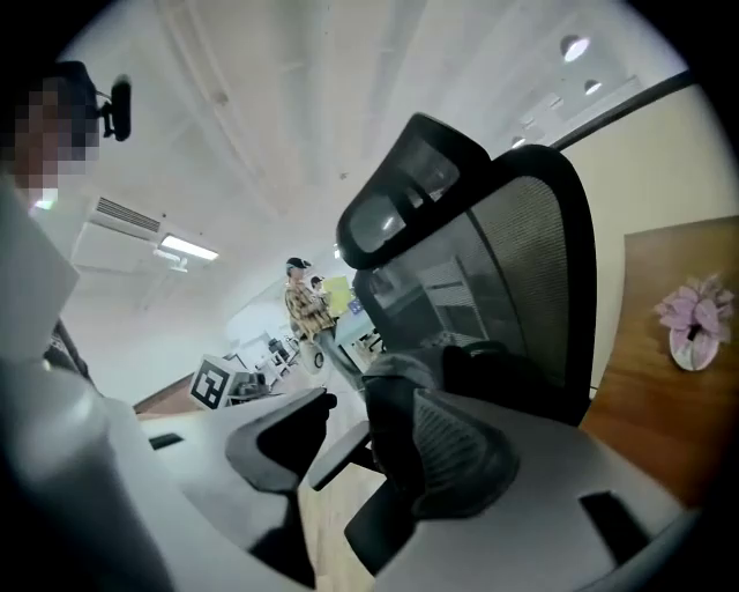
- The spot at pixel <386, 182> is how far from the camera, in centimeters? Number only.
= 30.4
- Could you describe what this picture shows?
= A tilted fisheye view of a bright indoor workspace shows a black mesh office chair up close, a wooden surface with a pink flower decoration, and people in the background.
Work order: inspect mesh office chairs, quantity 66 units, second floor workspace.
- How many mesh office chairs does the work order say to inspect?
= The work order says to inspect 66 units.
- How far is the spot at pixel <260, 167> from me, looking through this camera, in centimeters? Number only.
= 197.0
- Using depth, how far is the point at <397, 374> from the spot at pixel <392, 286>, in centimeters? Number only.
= 25.5
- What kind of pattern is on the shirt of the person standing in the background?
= The shirt has a plaid, checkered pattern.
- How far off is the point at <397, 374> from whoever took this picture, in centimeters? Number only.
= 21.8
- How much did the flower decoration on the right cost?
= Can't tell from the photo.
